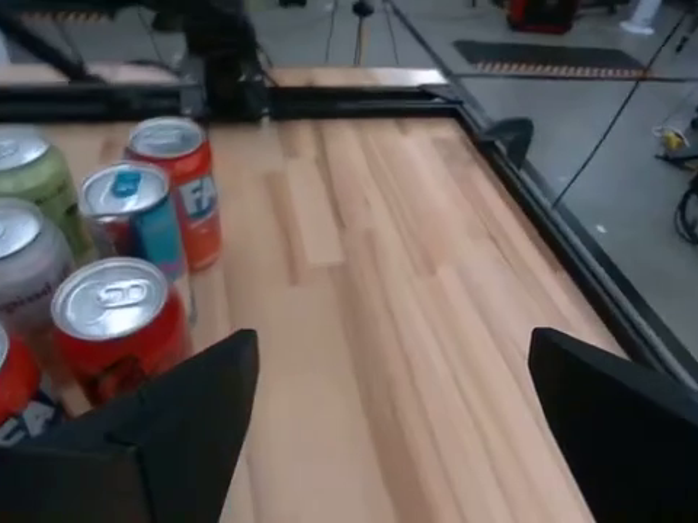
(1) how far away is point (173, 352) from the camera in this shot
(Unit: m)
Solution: approximately 0.254 m
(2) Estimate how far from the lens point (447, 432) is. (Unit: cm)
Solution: approximately 38.6 cm
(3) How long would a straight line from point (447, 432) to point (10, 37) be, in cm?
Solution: approximately 67.6 cm
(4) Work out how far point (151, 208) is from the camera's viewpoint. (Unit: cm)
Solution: approximately 27.9 cm
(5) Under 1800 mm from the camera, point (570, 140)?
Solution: no
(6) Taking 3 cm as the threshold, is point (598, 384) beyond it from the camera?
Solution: yes
